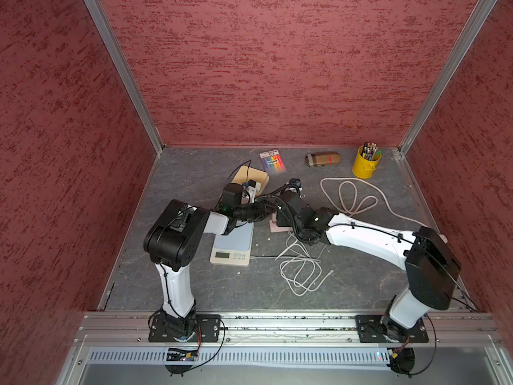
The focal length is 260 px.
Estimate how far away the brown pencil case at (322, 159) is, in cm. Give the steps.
Physical size ≈ 17.2 cm
Endpoints: (304, 159), (341, 159)
Size in pixels = 341 - 304 = 37 px
Depth = focal length * physical size / size in pixels = 260 * 17.2 / 37 = 120.9 cm
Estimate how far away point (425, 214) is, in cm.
105.1
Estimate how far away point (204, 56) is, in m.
0.918
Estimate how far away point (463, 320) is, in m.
0.789
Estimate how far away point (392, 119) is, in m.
1.136
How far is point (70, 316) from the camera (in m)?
0.721
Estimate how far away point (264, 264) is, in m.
0.888
